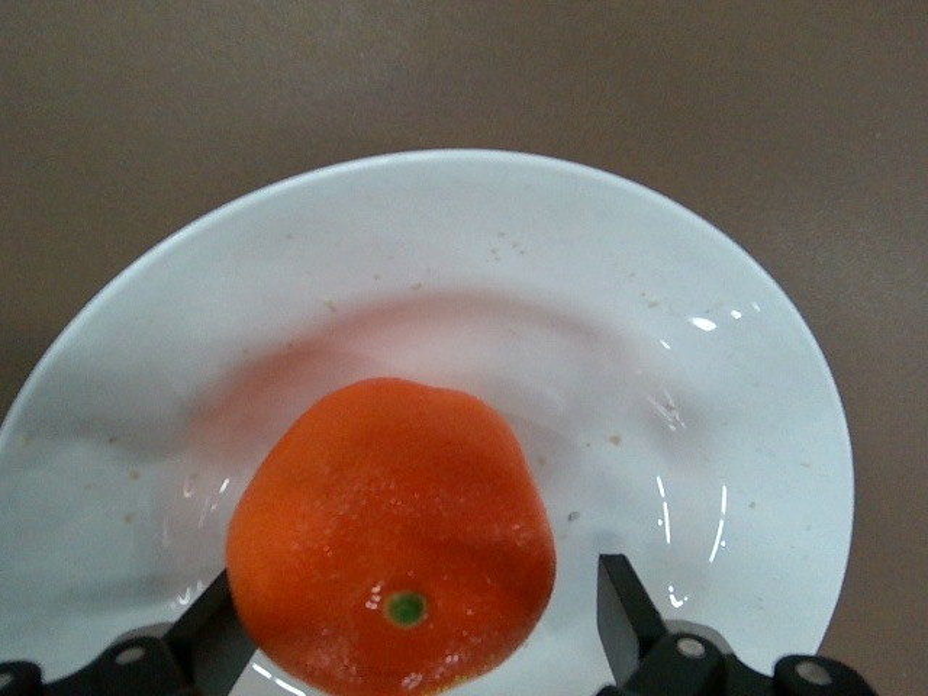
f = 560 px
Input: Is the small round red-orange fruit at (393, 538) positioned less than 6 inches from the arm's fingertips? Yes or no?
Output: yes
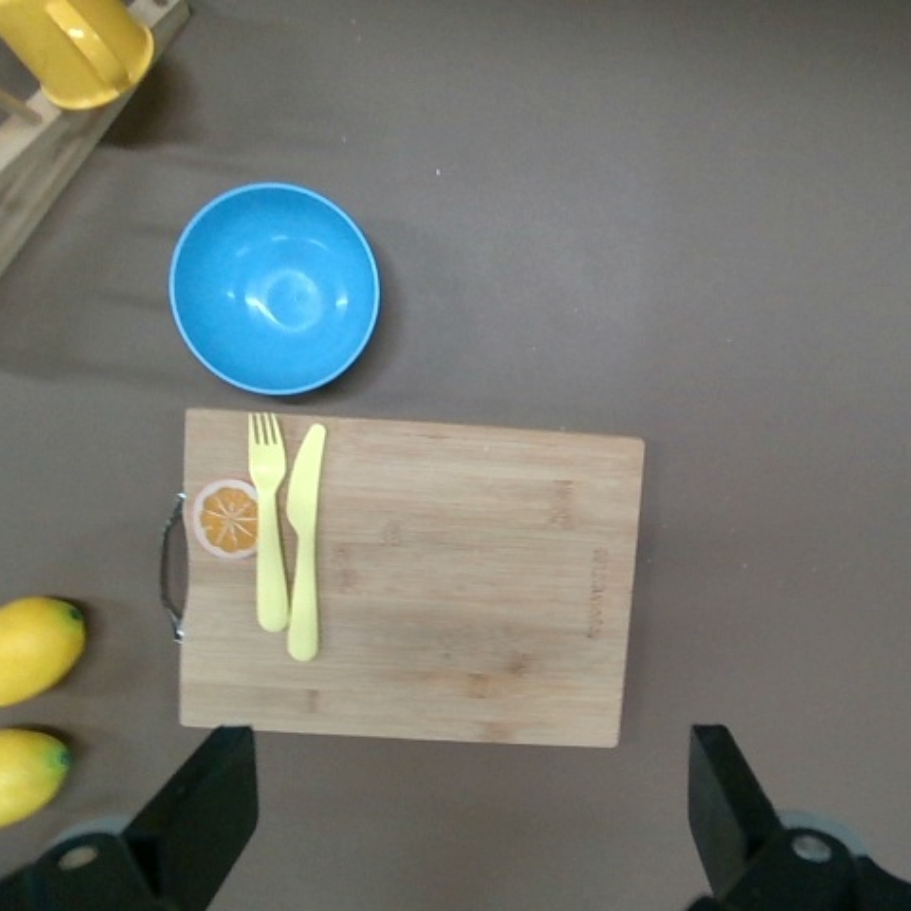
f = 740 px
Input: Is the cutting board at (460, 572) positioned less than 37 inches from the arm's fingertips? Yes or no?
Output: yes
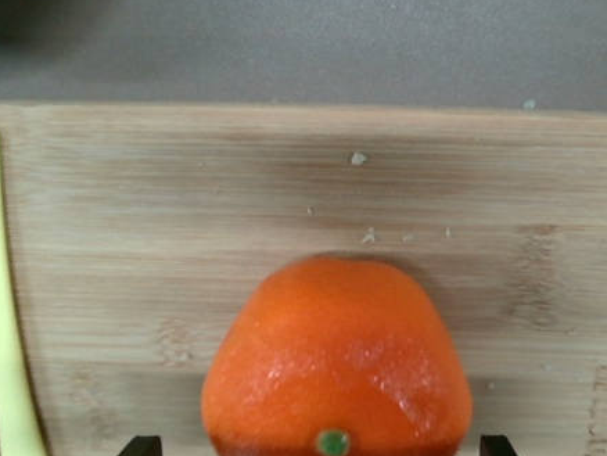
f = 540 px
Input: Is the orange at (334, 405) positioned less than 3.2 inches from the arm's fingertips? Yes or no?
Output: yes
